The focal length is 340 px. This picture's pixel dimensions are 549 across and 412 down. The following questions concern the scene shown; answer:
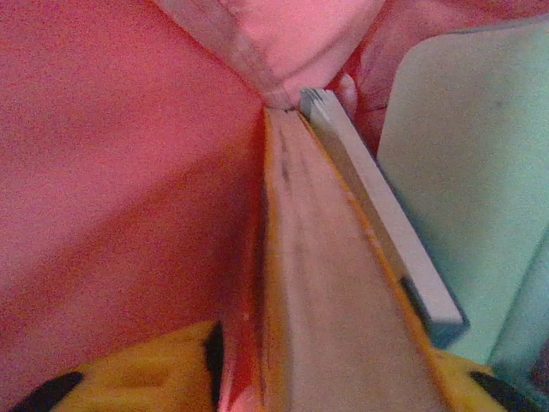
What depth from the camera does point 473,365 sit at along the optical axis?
66mm

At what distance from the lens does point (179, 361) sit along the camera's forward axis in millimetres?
69

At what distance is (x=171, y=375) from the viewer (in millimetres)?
65

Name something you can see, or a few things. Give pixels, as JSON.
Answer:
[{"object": "thinner teal-covered book", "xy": [464, 172]}, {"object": "thick book", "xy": [316, 282]}]

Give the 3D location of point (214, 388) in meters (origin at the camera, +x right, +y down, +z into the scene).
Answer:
(-0.016, 0.048, 0.089)

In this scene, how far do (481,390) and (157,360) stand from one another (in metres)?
0.06

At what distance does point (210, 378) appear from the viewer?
3.28 inches

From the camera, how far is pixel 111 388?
0.06 m

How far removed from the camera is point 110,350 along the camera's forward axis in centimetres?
11.6

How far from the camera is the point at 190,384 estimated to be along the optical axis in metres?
0.07

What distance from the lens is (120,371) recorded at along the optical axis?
0.223 ft

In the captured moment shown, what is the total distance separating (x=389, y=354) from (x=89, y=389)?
53 mm

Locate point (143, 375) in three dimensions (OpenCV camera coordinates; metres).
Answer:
(-0.028, 0.036, 0.072)
